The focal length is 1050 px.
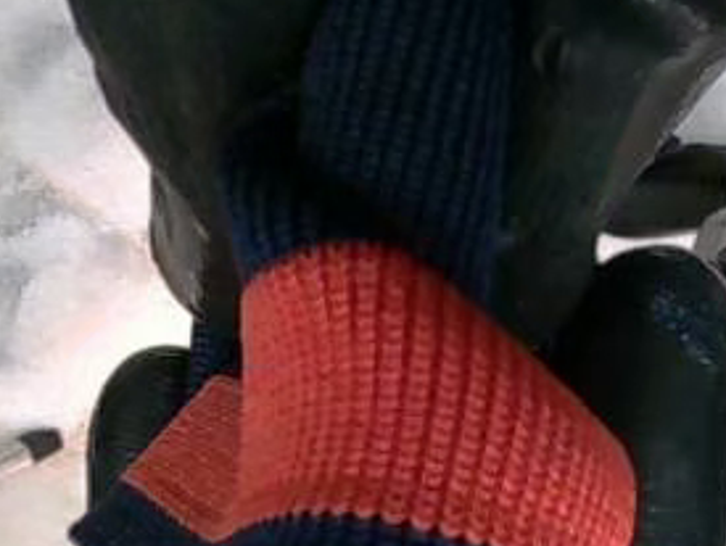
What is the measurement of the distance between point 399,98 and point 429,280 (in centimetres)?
1.0

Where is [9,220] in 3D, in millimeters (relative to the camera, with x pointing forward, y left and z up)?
(876, 285, 40)

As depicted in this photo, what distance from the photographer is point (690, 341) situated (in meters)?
0.09

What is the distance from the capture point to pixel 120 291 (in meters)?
0.89

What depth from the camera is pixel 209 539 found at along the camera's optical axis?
0.06 m

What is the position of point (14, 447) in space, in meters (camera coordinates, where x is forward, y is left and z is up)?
(0.927, 0.307, -0.154)

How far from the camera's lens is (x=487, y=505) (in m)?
0.06

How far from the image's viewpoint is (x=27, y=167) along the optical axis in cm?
86.1

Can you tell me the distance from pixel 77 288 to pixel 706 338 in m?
0.85

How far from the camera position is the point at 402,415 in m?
0.06

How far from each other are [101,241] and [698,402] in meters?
0.83

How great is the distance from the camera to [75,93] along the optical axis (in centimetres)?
84.2

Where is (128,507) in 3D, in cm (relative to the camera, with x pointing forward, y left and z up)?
(6.9, 1.6, -1.6)

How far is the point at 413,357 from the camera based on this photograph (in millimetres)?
56

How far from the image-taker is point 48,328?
90.6 cm
